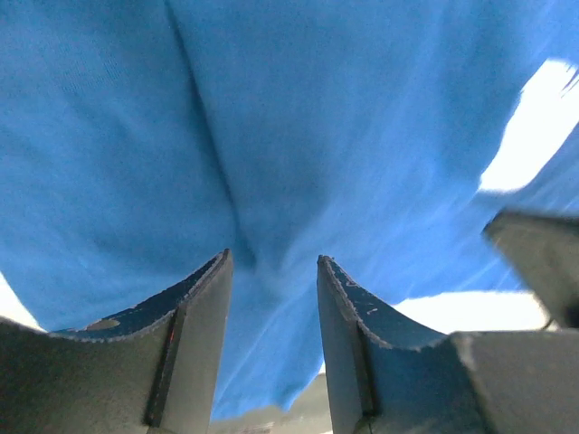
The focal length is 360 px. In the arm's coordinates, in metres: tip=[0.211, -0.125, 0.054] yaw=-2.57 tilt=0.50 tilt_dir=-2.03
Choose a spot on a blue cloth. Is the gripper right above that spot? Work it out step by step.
Blue cloth: at (175, 131)
Where the gripper would land: (241, 208)
Gap right in the image ≈ -0.025 m
Gap up in the image ≈ 0.046 m
Image right, in the arm's axes = (cos(yaw), sin(yaw)) = (cos(-2.57), sin(-2.57)) = (-0.841, -0.541)
Image up, in the arm's axes = (-sin(yaw), cos(yaw)) = (0.541, -0.841)
Move = gap right * image right + gap up * image up = -0.025 * (-0.841, -0.541) + 0.046 * (0.541, -0.841) = (0.046, -0.025) m
Target = tip + move = (0.211, -0.125) + (0.046, -0.025) = (0.257, -0.150) m
Distance to move = sqrt(0.046^2 + (-0.025)^2) = 0.052 m
Lined up (within 0.02 m)? 0.052 >= 0.02, so no
